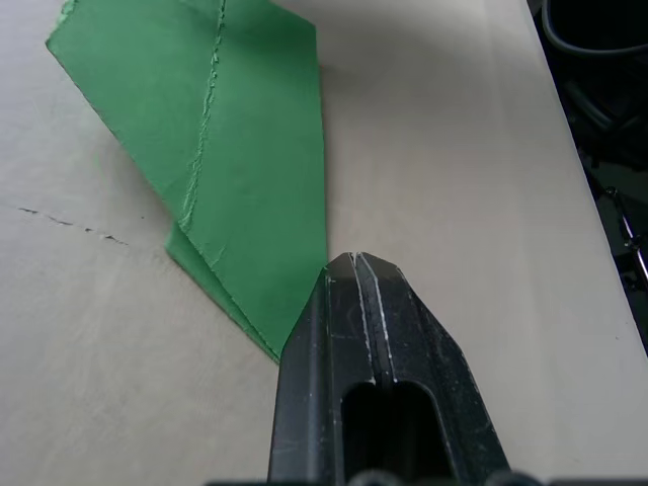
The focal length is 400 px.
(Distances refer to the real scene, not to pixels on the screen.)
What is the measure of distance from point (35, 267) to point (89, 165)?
0.027m

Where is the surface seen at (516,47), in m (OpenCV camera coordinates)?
(0.119, -0.120, 0.243)

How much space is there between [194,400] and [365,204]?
72 mm

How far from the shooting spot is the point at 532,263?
0.459ft

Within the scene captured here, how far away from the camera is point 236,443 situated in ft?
0.255

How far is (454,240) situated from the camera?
13.0 cm

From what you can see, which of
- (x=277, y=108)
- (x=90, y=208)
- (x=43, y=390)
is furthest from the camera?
(x=277, y=108)

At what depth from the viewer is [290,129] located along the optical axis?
0.377ft

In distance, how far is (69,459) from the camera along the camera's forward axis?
0.067m

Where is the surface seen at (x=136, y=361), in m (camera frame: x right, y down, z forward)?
(-0.037, 0.024, 0.079)

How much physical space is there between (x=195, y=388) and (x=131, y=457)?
1.6 centimetres

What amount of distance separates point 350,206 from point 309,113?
0.103 feet

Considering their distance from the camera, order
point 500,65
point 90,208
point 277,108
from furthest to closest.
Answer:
point 500,65, point 277,108, point 90,208

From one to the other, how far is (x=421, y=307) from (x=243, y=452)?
4.5 cm

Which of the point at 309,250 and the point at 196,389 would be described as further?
the point at 309,250

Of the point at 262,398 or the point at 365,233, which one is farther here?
the point at 365,233

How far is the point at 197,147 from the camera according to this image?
0.095 metres

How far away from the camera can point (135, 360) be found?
0.257 ft

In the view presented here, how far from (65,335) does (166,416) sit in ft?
0.083

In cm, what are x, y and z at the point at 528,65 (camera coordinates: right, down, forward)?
(12.1, -10.5, 23.4)

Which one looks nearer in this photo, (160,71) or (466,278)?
(160,71)

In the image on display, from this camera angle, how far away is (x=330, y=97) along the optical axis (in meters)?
0.139

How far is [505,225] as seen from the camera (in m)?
0.145
